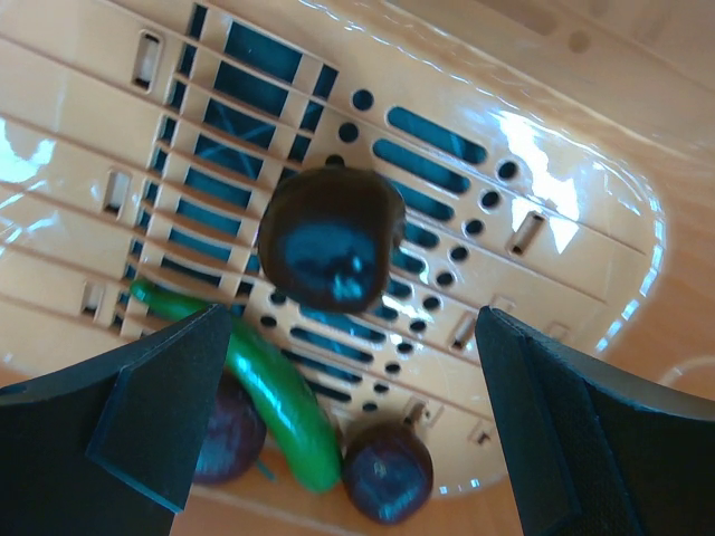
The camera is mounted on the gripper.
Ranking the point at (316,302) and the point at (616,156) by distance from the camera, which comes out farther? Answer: The point at (616,156).
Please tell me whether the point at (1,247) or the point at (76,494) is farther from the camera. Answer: The point at (1,247).
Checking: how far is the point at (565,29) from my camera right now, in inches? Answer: 7.3 inches.
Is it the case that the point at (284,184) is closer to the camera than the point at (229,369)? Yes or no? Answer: Yes.
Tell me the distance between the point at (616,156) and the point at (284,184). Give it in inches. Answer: 6.2 inches.
